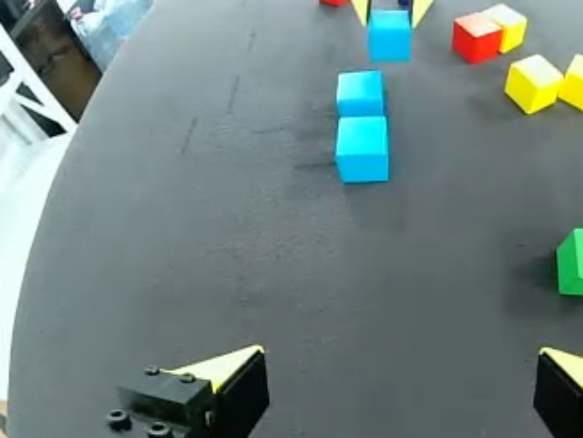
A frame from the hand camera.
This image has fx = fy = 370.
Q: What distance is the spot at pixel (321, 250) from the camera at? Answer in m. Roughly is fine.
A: The image puts the spot at pixel (321, 250) at a depth of 0.23 meters.
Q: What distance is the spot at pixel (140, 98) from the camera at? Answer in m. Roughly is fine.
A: The image puts the spot at pixel (140, 98) at a depth of 0.36 meters.
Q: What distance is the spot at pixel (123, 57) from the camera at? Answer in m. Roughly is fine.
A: The image puts the spot at pixel (123, 57) at a depth of 0.42 meters.
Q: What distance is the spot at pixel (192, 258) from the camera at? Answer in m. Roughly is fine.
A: The image puts the spot at pixel (192, 258) at a depth of 0.25 meters.
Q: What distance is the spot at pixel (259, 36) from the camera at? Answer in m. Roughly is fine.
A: The image puts the spot at pixel (259, 36) at a depth of 0.35 meters.
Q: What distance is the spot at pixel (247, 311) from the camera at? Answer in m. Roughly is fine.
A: The image puts the spot at pixel (247, 311) at a depth of 0.22 meters.
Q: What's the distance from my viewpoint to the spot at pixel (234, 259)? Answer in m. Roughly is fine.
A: From where the picture was taken, the spot at pixel (234, 259) is about 0.24 meters away.
